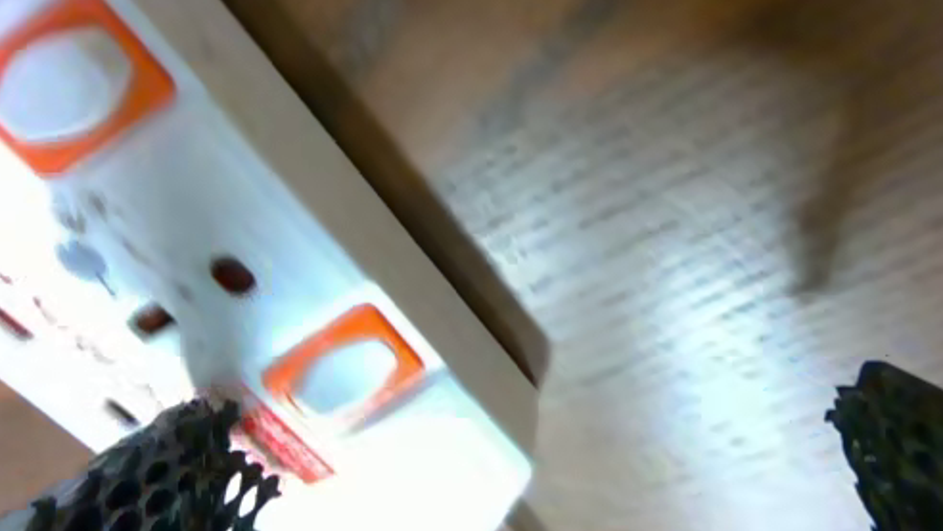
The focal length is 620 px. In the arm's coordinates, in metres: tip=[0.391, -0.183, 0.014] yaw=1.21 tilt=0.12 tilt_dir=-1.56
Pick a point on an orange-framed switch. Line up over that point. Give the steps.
Orange-framed switch: at (347, 369)
Going straight down, the gripper lands at: (526, 331)
Error right in the image ≈ -0.026 m
Error up in the image ≈ 0.008 m (as if seen from straight overhead; perspective puts the point's pixel below the landing spot)
Image right, in the arm's axes = (cos(yaw), sin(yaw)) = (cos(1.21), sin(1.21)) = (0.353, 0.936)
Image up, in the arm's axes = (-sin(yaw), cos(yaw)) = (-0.936, 0.353)
Move = error right · image right + error up · image up = -0.026 · (0.353, 0.936) + 0.008 · (-0.936, 0.353) = (-0.017, -0.022) m
Target = tip + move = (0.391, -0.183) + (-0.017, -0.022) = (0.374, -0.205) m
Distance to move = √((-0.017)² + (-0.022)²) = 0.028 m
Already lined up (within 0.02 m)? 0.028 ≥ 0.02, so no
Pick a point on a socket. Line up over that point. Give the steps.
Socket: at (192, 192)
Going straight down, the gripper lands at: (526, 331)
Error right in the image ≈ -0.043 m
Error up in the image ≈ 0.038 m
Image right, in the arm's axes = (cos(yaw), sin(yaw)) = (cos(1.21), sin(1.21)) = (0.353, 0.936)
Image up, in the arm's axes = (-sin(yaw), cos(yaw)) = (-0.936, 0.353)
Move = error right · image right + error up · image up = -0.043 · (0.353, 0.936) + 0.038 · (-0.936, 0.353) = (-0.051, -0.027) m
Target = tip + move = (0.391, -0.183) + (-0.051, -0.027) = (0.340, -0.210) m
Distance to move = √((-0.051)² + (-0.027)²) = 0.058 m
Already lined up (within 0.02 m)? 0.058 ≥ 0.02, so no
